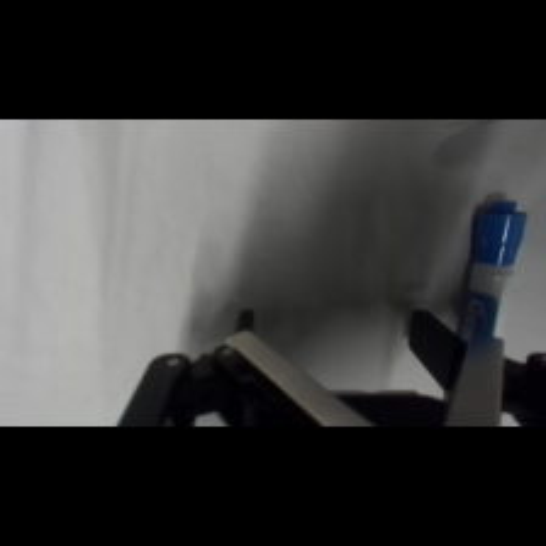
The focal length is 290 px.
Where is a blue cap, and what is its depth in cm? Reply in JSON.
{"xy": [498, 230], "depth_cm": 13.9}
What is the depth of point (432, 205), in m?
0.147
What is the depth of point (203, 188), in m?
0.149
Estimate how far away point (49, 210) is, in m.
0.154
